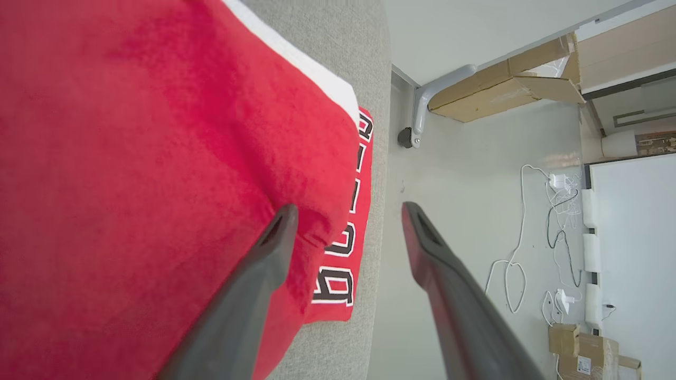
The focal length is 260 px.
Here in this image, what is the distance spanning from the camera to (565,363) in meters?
1.437

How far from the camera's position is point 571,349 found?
1.425 meters

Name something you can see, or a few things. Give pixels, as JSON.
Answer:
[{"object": "cardboard box", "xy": [506, 84]}, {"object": "floor", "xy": [464, 185]}]
